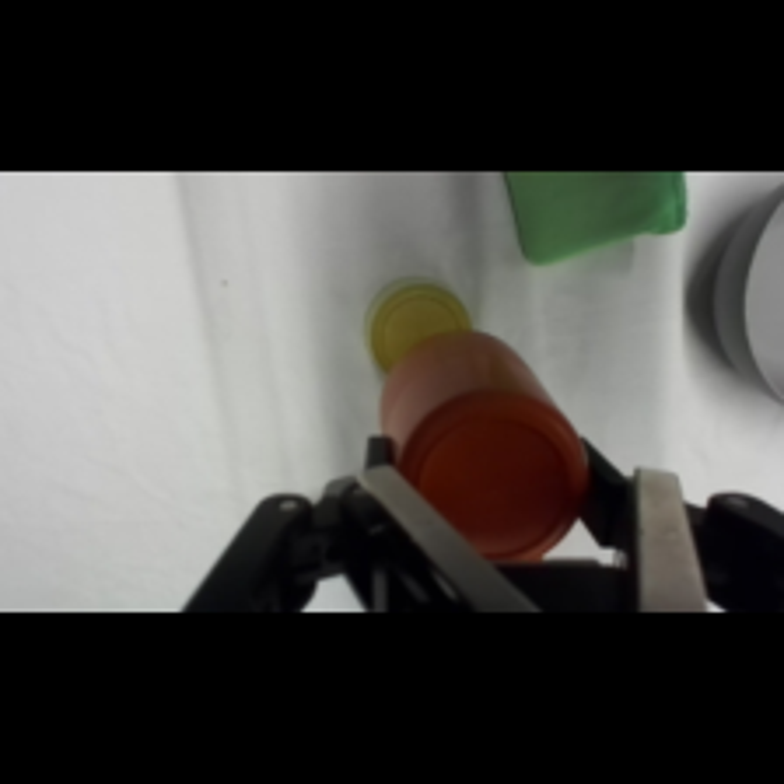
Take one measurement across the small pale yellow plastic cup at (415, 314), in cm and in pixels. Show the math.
Physical size ≈ 5.1 cm
Endpoints: (368, 338), (453, 296)
Size in pixels = √((453 − 368)² + (338 − 296)²) = 95 px
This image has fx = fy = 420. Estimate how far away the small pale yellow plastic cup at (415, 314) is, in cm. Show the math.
Depth = focal length × physical size / size in pixels = 420 × 5.1 / 95 = 22.5 cm
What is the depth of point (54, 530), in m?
0.349
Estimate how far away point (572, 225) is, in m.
0.266
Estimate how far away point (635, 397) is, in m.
0.318
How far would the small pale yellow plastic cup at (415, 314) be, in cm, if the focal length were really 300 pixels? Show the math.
Depth = focal length × physical size / size in pixels = 300 × 5.1 / 95 = 16.1 cm
